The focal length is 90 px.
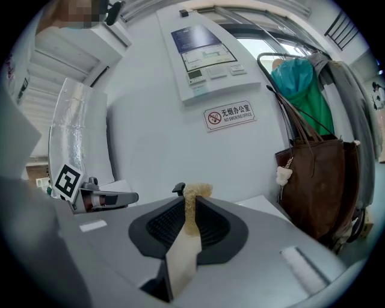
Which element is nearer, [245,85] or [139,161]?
[245,85]

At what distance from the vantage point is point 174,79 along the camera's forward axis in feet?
1.505

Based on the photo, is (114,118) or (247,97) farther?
(114,118)

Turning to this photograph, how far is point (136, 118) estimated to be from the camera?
0.505m

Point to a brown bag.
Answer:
(318, 186)

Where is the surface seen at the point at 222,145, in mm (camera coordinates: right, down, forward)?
(140, -34, 416)

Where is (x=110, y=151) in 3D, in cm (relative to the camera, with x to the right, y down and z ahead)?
(-61.2, -0.8, 54.1)

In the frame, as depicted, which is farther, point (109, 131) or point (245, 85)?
point (109, 131)

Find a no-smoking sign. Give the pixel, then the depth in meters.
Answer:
[228, 116], 0.410 meters

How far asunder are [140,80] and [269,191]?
3.518ft

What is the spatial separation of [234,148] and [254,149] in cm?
10.3

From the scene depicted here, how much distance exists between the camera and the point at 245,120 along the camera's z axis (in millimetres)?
393

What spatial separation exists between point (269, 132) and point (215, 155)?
0.991ft

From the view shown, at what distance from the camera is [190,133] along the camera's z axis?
1.460 feet

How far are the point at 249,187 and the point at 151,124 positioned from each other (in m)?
0.626

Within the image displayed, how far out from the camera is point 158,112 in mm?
477

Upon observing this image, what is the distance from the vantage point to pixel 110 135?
54.5 cm

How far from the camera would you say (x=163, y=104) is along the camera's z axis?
18.58 inches

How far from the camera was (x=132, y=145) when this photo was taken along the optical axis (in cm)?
50.9

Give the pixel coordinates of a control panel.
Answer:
(196, 76)
